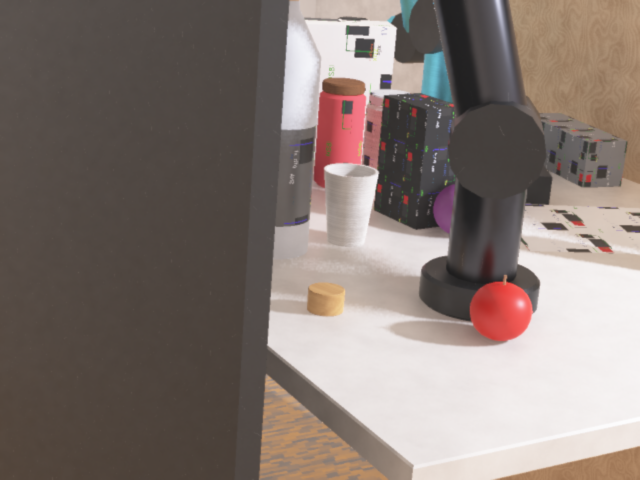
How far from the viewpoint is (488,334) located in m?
1.234

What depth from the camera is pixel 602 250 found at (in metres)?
1.567

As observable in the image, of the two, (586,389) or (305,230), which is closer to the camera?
(586,389)

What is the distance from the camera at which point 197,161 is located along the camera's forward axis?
893 mm

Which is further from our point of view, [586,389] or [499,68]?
[499,68]

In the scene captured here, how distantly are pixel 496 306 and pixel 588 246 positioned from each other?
40.0 cm

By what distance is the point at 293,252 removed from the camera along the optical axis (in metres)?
1.449

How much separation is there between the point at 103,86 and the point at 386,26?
2.983 feet

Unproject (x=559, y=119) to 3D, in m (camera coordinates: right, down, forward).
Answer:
(0.384, -0.193, 1.982)

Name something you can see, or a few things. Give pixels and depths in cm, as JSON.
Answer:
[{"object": "box", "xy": [582, 152], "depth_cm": 185.6}]

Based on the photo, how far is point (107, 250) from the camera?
3.545 feet

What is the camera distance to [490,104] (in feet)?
4.045

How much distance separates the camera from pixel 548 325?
130.2 centimetres

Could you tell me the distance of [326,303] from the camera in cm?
127.5

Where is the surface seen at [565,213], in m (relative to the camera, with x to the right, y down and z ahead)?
(0.341, -0.037, 1.719)

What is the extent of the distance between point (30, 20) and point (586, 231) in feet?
2.606

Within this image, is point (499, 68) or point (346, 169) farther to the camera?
point (346, 169)

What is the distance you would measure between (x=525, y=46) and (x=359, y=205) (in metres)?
0.818
